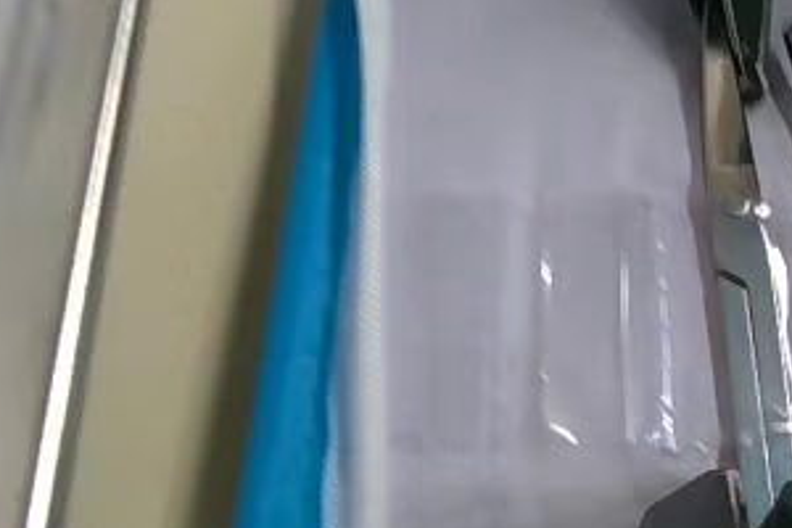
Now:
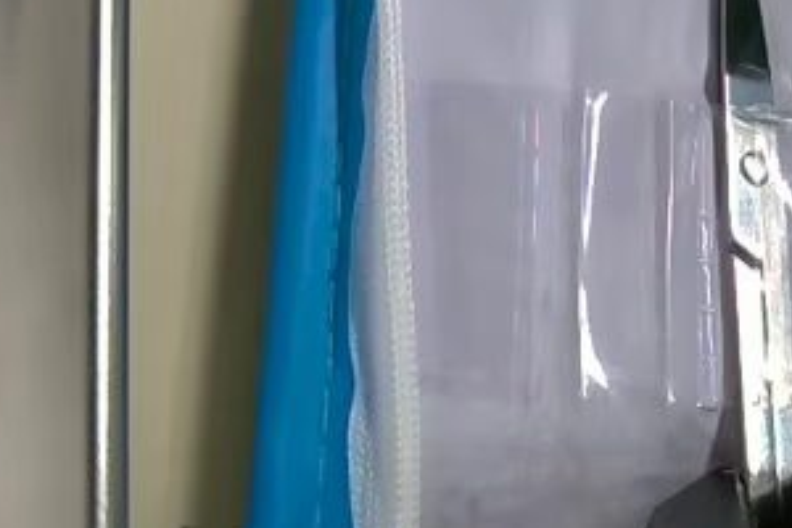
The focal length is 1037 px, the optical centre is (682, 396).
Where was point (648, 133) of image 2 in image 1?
[608, 232]
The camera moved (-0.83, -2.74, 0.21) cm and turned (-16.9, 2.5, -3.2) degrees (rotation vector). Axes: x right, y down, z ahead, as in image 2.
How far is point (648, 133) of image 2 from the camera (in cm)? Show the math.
In image 1: (608, 232)
Lens distortion: small
Corrected for the turn = (608, 232) rotated by (16.9, -2.5, 3.2) degrees = (572, -114)
Shift in y = -114 - 133 = -247 px
Pixels from centre = -114 - 396 = -510 px
Depth = (focal length * move down - pixels from centre * move ahead) / shift = (1037 * (-2.74) - (-510) * 0.21) / (-247) = (-2841.38 - (-107.1)) / (-247) = -2734.28 / (-247) = 11.1 cm
